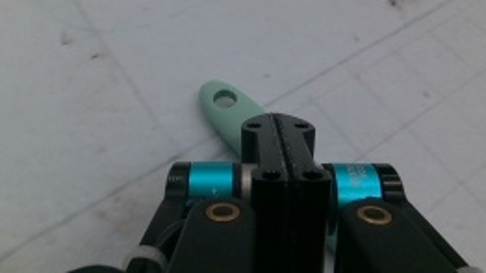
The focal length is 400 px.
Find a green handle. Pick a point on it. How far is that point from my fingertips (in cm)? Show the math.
Where the fingertips would meet: pixel (270, 156), depth ≈ 11.4 cm
Green handle: pixel (229, 106), depth ≈ 12.4 cm
Forward = object depth − fingertip depth = 12.4 − 11.4 = 1.0 cm
Right of the fingertips ≈ -1.2 cm
Down from the fingertips ≈ -1.5 cm
Distance = √(forward² + right² + down²) = √(1.0² + (-1.2)² + (-1.5)²) = 2.2 cm
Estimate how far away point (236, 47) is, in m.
0.142
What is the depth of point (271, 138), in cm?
9.2
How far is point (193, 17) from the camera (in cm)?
14.8
